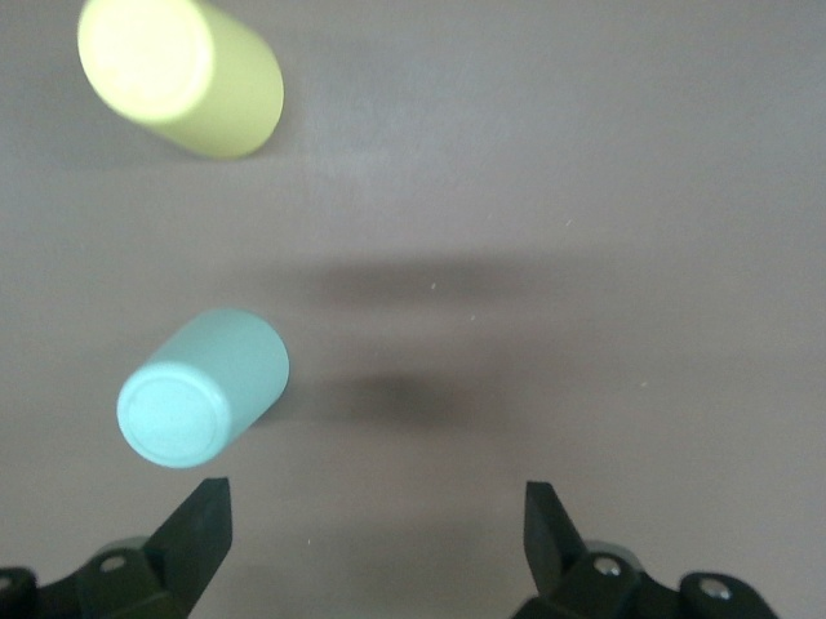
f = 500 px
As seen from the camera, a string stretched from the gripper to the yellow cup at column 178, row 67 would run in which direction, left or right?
Left.
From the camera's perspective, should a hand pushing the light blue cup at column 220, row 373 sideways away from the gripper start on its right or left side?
Right.
